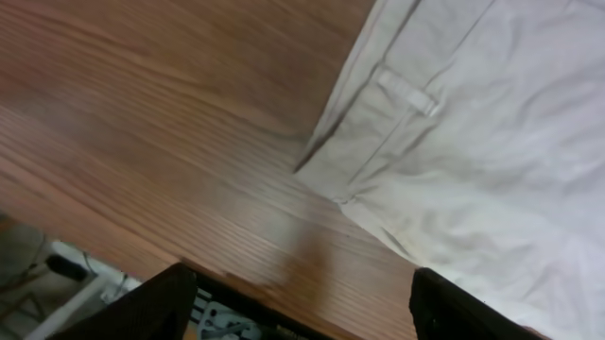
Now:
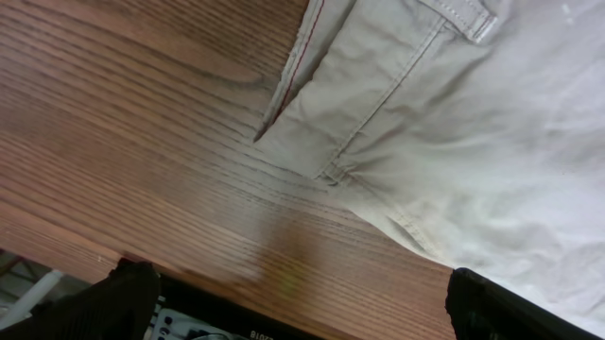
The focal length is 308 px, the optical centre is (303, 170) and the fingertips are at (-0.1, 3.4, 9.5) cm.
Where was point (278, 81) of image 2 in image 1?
[310, 136]
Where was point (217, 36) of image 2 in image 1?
[274, 107]
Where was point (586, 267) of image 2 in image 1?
[516, 263]
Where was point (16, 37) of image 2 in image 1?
[141, 102]
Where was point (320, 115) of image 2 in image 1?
[338, 158]
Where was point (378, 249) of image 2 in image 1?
[376, 256]
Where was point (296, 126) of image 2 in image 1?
[322, 164]
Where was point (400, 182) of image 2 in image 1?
[388, 202]
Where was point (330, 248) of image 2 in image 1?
[341, 256]
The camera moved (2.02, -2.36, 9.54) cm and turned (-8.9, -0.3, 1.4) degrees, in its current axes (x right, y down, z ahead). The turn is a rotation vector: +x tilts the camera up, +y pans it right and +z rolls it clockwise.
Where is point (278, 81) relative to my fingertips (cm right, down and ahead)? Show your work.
In image 1: (310, 136)
Lens distortion: small
Without the rotation = (310, 136) rotated by (8.9, 0.3, -1.4) degrees = (310, 86)
Parallax in x = 310 − 278 = 32 px
Pixels from centre = 310 − 303 = 7 px
Depth = (focal length × move right − pixels from centre × move ahead) / parallax = (308 × 2.02 − 7 × 9.54) / 32 = (622.16 − 66.78) / 32 = 555.38 / 32 = 17.4 cm
Right of the camera = (x − centre x) × depth / focal length = (278 − 303) × 17.4 / 308 = -1.4 cm
Down from the camera = (y − centre y) × depth / focal length = (81 − 170) × 17.4 / 308 = -5.0 cm
Offset = (right, down, depth) − fingertips = (-1.4, -5.0, 17.4) − (-0.1, 3.4, 9.5) = (-1.3, -8.4, 7.9) cm
Between the fingers? no
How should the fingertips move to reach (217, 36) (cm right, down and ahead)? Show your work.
In image 1: (274, 107)
Lens distortion: small
Without the rotation = (274, 107) rotated by (8.9, 0.3, -1.4) degrees = (272, 56)
Parallax in x = 272 − 217 = 55 px
Pixels from centre = 272 − 303 = -31 px
Depth = (focal length × move right − pixels from centre × move ahead) / parallax = (308 × 2.02 − (-31) × 9.54) / 55 = (622.16 − (-295.74)) / 55 = 917.9 / 55 = 16.7 cm
Right of the camera = (x − centre x) × depth / focal length = (217 − 303) × 16.7 / 308 = -4.7 cm
Down from the camera = (y − centre y) × depth / focal length = (36 − 170) × 16.7 / 308 = -7.3 cm
Offset = (right, down, depth) − fingertips = (-4.7, -7.3, 16.7) − (-0.1, 3.4, 9.5) = (-4.6, -10.7, 7.2) cm
Between the fingers? no
